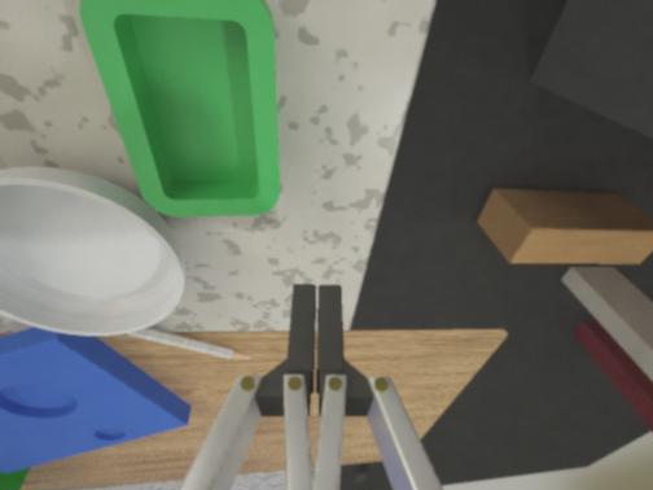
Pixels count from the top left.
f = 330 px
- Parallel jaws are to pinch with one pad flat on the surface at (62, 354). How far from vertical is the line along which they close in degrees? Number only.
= 1
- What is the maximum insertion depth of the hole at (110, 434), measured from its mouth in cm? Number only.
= 0.4
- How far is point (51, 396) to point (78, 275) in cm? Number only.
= 12.2
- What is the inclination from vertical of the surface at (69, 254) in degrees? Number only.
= 90
